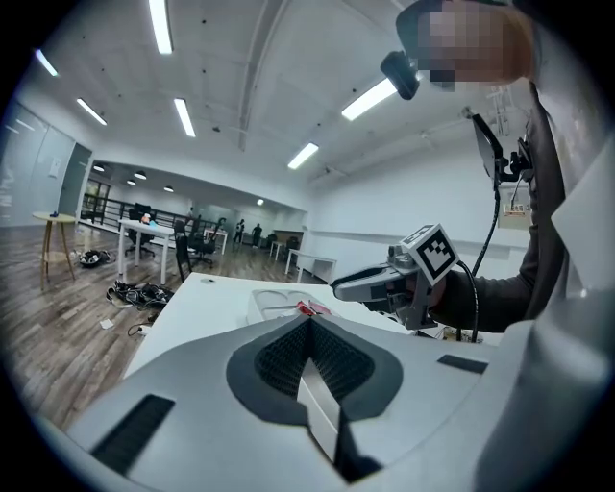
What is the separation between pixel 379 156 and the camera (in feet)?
8.428

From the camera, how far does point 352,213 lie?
10.972 ft

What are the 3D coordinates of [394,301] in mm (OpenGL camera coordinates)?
(126, -84, -191)

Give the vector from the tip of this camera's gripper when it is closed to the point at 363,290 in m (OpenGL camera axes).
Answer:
(0.071, -0.013, -0.090)

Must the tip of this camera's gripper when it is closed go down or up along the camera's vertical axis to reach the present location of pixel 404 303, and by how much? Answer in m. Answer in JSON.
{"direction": "down", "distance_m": 0.033}

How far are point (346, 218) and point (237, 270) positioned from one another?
9.419 feet

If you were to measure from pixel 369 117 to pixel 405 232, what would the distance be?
2.053 metres

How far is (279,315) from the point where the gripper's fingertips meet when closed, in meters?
0.221

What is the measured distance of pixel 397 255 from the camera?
0.220m

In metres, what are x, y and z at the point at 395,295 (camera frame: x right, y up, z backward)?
(0.123, -0.073, -0.186)

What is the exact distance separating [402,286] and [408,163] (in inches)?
119.05

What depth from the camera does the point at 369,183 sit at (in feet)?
9.747

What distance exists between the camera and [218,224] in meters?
2.924

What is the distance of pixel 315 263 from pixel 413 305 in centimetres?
432.0

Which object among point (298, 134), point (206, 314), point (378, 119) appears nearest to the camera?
point (206, 314)

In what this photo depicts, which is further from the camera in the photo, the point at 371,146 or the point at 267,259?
the point at 267,259

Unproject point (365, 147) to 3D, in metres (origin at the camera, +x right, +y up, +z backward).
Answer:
(1.168, 2.046, -2.599)

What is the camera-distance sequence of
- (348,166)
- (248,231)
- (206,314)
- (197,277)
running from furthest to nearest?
(248,231), (348,166), (197,277), (206,314)

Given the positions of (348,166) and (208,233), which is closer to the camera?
(348,166)

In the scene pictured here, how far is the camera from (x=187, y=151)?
2944 mm

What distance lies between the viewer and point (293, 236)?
532.0 centimetres

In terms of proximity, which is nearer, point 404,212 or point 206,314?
point 206,314

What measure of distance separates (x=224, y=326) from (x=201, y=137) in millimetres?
5137

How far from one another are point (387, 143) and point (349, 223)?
1.873m

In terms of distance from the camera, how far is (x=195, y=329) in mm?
261

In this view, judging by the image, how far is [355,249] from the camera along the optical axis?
3182mm

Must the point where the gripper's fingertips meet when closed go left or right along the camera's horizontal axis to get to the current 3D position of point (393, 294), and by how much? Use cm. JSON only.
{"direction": "right", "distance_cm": 11.2}
